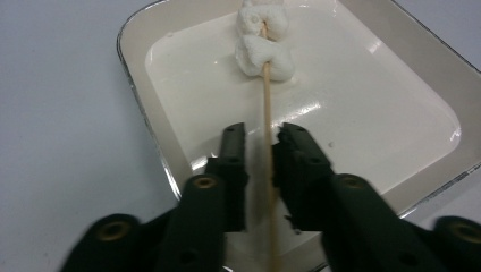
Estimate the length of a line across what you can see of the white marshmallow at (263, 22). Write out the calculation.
Physical size: about 2.6 cm
Endpoints: (237, 22), (287, 22)
Apparent size = 287 - 237 = 50 px
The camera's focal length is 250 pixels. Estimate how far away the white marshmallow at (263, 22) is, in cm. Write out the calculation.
Distance from the camera = focal length * physical size / apparent size = 250 * 2.6 / 50 = 13.0 cm
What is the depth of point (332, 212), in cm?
6.4
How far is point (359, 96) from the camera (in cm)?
13.2
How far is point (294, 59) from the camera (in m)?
0.14
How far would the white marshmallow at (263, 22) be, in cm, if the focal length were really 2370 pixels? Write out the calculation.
Distance from the camera = focal length * physical size / apparent size = 2370 * 2.6 / 50 = 123.2 cm
